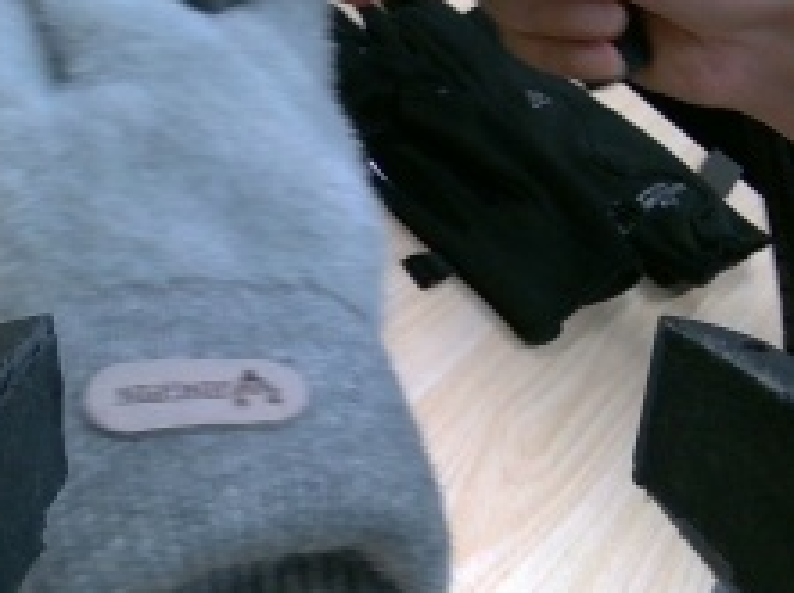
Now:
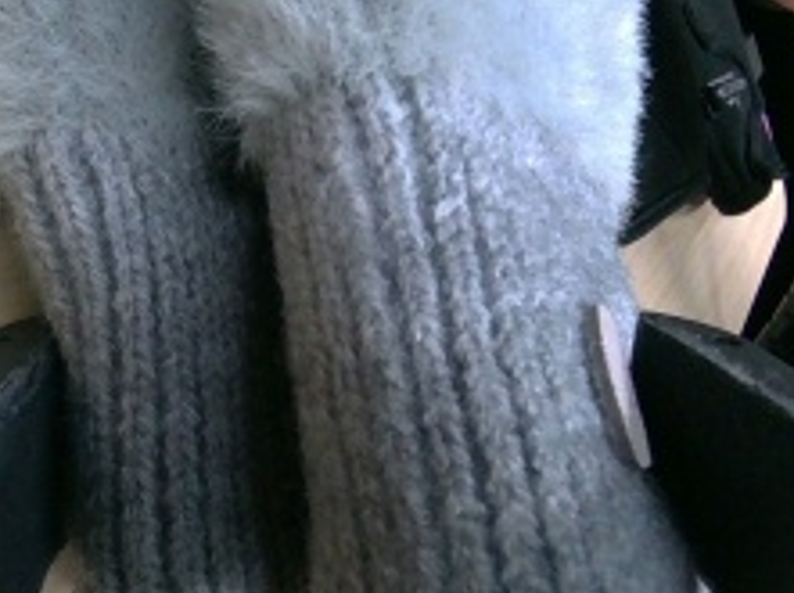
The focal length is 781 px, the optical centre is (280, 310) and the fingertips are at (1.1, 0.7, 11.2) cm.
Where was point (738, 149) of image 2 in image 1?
[683, 234]
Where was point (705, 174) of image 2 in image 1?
[636, 262]
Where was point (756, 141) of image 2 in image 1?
[712, 222]
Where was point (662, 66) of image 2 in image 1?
[557, 199]
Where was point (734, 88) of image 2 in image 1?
[670, 192]
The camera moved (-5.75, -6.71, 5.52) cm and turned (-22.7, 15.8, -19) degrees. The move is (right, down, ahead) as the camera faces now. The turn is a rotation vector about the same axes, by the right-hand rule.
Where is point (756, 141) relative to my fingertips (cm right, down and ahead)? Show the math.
Same point in image 1: (712, 222)
Lens distortion: small
Corrected for the turn = (712, 222) rotated by (22.7, -15.8, 19) degrees = (544, 27)
Shift in x = 544 − 756 = -212 px
Pixels from centre = 544 − 280 = 264 px
Depth = (focal length × move right − pixels from centre × move ahead) ÷ shift = (781 × (-5.75) − 264 × 5.52) ÷ (-212) = (-4490.75 − 1457.28) ÷ (-212) = -5948.03 ÷ (-212) = 28.1 cm
Right of the camera ≈ 17.3 cm
Down from the camera ≈ -6.1 cm
From the fingertips = (right, down, depth) − fingertips = (17.3, -6.1, 28.1) − (1.1, 0.7, 11.2) = (16.2, -6.8, 16.9) cm
If I closed now, would that point be between the fingertips? no
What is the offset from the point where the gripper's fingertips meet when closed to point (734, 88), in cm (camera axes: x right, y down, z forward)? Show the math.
Same point in image 1: (670, 192)
Lens distortion: small
Corrected for the turn = (670, 192) rotated by (22.7, -15.8, 19) degrees = (525, -18)
Shift in x = 525 − 734 = -209 px
Pixels from centre = 525 − 280 = 245 px
Depth = (focal length × move right − pixels from centre × move ahead) ÷ shift = (781 × (-5.75) − 245 × 5.52) ÷ (-209) = (-4490.75 − 1352.4) ÷ (-209) = -5843.15 ÷ (-209) = 28.0 cm
Right of the camera ≈ 16.5 cm
Down from the camera ≈ -8.0 cm
From the fingertips = (right, down, depth) − fingertips = (16.5, -8.0, 28.0) − (1.1, 0.7, 11.2) = (15.4, -8.7, 16.8) cm
If I closed now, would that point be between the fingertips? no
